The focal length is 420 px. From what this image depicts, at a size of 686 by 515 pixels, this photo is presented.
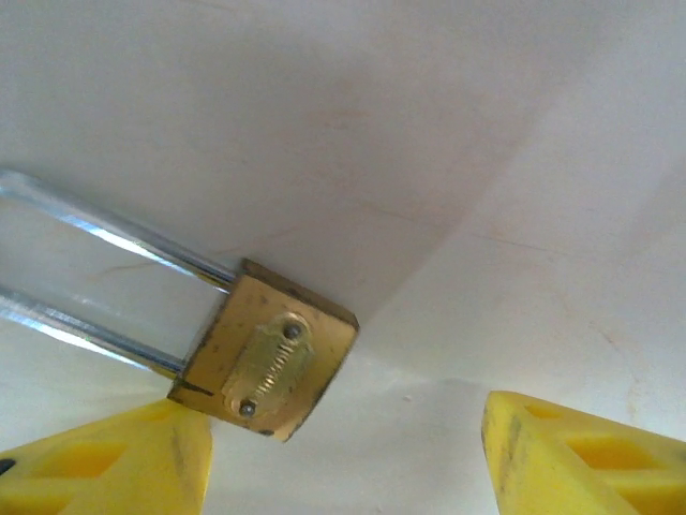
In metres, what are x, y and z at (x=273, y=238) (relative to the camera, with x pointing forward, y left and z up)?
(0.081, 0.013, 0.003)

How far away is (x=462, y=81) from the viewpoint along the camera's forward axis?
0.249ft

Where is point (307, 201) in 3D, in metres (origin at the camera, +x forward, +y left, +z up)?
(0.079, 0.007, 0.010)

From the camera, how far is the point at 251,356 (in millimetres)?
82

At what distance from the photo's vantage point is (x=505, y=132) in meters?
0.081

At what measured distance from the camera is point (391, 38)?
0.235 feet

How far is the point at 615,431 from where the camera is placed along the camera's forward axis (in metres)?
0.071

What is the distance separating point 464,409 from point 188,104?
0.091 meters

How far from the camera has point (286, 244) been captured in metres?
0.082

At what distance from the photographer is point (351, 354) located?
0.304ft

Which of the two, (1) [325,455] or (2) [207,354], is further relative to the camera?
(1) [325,455]

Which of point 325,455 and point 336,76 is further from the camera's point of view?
point 325,455

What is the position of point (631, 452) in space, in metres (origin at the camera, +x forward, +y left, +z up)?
(0.068, -0.047, -0.032)

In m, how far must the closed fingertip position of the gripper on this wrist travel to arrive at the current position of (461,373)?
0.028

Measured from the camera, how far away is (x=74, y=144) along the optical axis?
0.070 m

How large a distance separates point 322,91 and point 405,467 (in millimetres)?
91

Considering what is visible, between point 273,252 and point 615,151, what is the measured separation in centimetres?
7.2

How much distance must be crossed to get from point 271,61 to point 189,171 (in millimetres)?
24

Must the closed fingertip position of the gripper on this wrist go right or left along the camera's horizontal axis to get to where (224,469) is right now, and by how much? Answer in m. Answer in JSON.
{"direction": "left", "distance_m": 0.030}

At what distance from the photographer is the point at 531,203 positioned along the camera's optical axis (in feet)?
0.284

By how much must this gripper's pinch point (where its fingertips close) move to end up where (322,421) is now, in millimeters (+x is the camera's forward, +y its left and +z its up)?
(4, 7, -3)

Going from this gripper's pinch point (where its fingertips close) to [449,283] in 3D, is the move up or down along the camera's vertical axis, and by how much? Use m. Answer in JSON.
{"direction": "up", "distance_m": 0.029}

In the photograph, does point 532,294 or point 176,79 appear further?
point 532,294

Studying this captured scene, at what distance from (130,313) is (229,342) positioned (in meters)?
0.021

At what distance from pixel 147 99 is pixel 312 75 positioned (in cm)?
2.8
